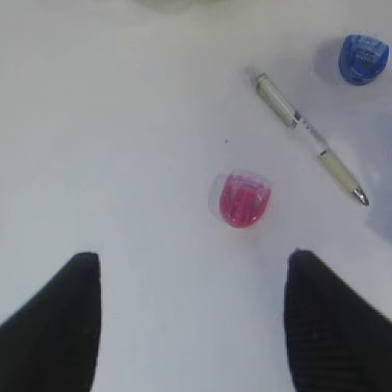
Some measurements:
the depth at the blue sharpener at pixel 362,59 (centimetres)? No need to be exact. 43 centimetres
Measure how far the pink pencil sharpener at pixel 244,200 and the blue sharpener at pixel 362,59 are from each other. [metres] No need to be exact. 0.15 metres
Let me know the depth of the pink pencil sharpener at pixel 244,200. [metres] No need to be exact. 0.41 metres
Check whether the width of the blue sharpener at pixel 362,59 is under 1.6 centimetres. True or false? False
